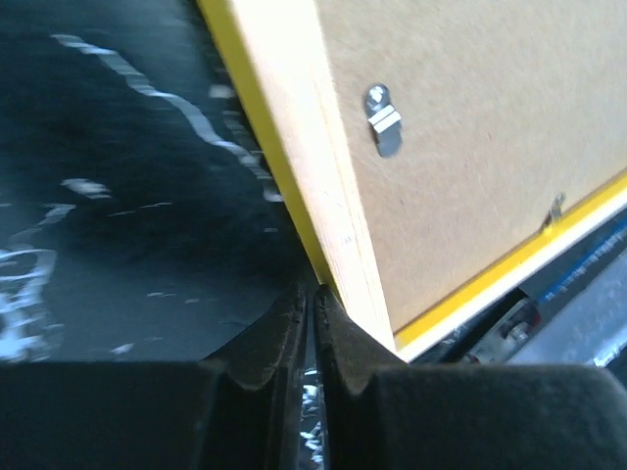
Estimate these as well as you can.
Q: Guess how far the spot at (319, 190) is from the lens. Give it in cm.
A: Roughly 11.7 cm.
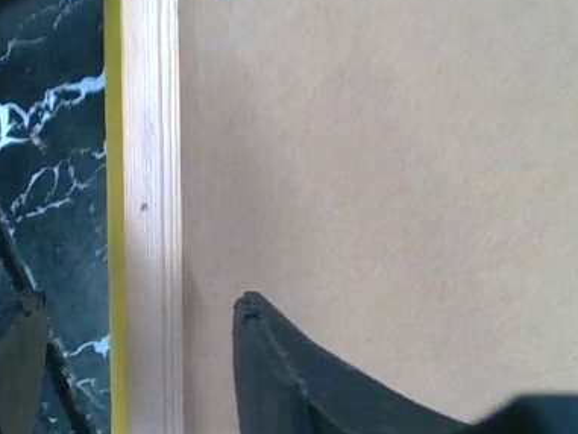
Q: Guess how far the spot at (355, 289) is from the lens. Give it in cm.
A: Roughly 22.3 cm.
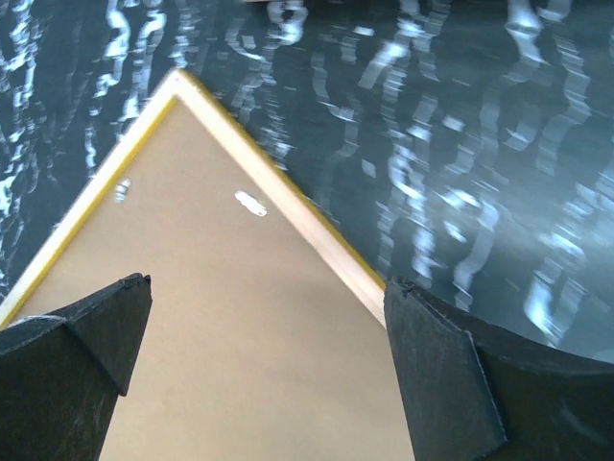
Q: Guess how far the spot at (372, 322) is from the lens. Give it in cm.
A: Roughly 27.8 cm.
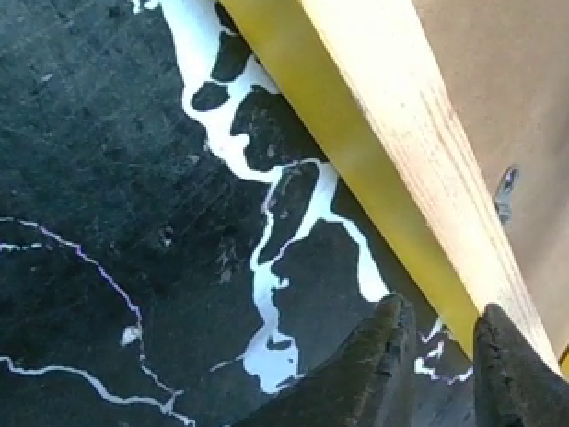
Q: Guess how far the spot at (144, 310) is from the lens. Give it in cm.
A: Roughly 12.7 cm.
